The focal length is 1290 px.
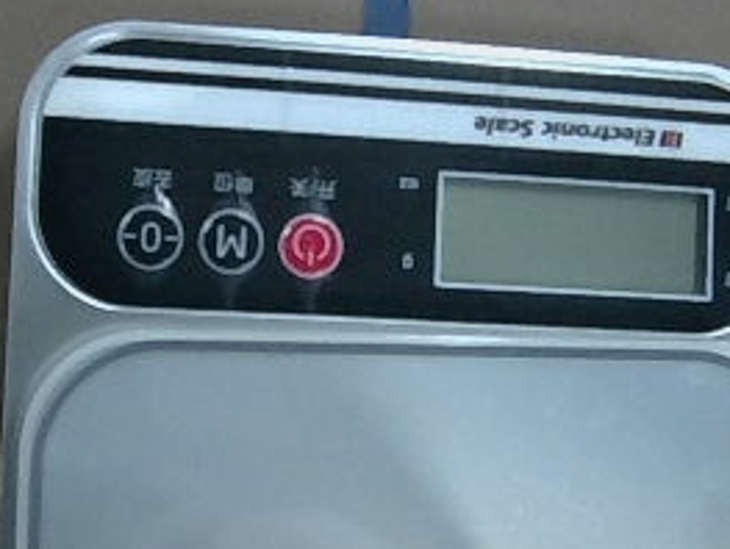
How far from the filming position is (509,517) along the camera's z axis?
22.8cm

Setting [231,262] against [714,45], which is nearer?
[231,262]

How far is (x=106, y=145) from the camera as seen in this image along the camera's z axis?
8.98 inches

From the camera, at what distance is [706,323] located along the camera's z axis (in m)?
0.254

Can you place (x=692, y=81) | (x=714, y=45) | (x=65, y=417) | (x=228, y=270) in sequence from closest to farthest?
(x=65, y=417), (x=228, y=270), (x=692, y=81), (x=714, y=45)

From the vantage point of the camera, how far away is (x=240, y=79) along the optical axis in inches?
9.25

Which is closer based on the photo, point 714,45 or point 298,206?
point 298,206

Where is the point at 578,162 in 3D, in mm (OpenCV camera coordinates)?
(40, -21, 249)

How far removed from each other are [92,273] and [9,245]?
1.00 inches

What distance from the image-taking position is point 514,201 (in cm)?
24.6

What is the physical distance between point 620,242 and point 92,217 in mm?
99

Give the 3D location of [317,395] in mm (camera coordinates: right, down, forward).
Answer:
(-8, 21, 221)

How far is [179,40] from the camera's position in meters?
0.233

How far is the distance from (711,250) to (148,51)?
114 mm

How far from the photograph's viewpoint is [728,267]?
0.256 meters

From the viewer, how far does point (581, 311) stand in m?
0.248

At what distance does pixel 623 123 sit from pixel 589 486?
70 mm

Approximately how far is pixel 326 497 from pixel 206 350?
0.106 feet

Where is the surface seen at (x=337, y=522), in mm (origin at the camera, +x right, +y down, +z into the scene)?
(-5, 42, 221)

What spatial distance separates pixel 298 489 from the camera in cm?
22.0

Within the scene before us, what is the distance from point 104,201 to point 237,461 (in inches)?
2.06

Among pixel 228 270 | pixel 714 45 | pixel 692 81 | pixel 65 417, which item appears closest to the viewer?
pixel 65 417
